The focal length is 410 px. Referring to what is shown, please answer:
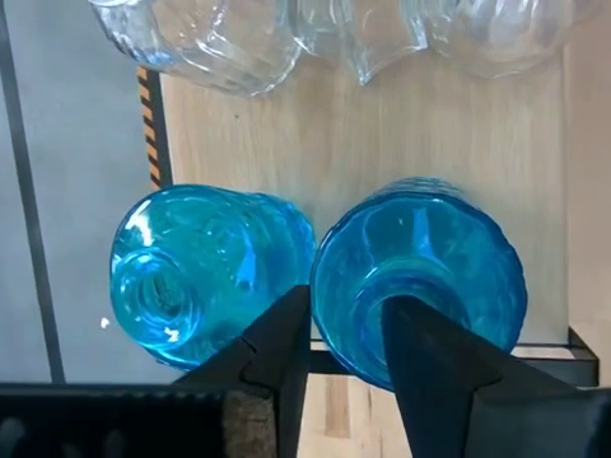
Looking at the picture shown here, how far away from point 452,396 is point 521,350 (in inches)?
5.62

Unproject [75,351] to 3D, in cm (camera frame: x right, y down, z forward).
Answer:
(-89.3, 47.8, 160.6)

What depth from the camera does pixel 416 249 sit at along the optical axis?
0.105 metres

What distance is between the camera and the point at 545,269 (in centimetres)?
18.0

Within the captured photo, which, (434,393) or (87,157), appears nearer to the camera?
(434,393)

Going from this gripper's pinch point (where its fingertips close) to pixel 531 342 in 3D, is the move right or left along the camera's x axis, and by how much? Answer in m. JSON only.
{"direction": "right", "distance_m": 0.091}

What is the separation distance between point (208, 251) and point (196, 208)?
0.053 ft

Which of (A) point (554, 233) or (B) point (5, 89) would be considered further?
(B) point (5, 89)

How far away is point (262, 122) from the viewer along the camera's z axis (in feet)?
0.693

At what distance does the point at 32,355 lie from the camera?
1.683m

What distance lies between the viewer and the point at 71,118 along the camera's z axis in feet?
4.821

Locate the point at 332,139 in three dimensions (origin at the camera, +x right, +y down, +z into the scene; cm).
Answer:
(1.3, -4.4, 20.2)

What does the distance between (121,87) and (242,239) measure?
4.790 ft

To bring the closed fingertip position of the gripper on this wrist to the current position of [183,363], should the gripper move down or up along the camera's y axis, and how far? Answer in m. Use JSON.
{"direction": "down", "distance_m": 0.028}

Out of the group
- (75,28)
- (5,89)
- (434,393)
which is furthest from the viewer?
(5,89)

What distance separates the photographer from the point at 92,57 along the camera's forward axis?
1413 mm

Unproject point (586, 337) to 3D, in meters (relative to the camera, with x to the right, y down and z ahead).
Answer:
(0.216, 0.084, 0.309)

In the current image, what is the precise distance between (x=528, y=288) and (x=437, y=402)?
0.446ft

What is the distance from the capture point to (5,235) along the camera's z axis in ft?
5.388

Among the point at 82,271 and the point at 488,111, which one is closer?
the point at 488,111

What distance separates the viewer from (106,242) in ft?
4.878

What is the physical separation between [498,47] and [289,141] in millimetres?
102

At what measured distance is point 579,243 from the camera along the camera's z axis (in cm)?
30.2

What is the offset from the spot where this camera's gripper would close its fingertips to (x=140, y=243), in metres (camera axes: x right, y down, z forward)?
(-0.067, -0.015, 0.027)

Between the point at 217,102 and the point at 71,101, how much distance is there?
4.971 feet

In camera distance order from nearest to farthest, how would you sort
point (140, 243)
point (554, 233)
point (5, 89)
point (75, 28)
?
point (140, 243) < point (554, 233) < point (75, 28) < point (5, 89)

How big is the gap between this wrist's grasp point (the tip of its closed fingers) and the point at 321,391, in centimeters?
30.7
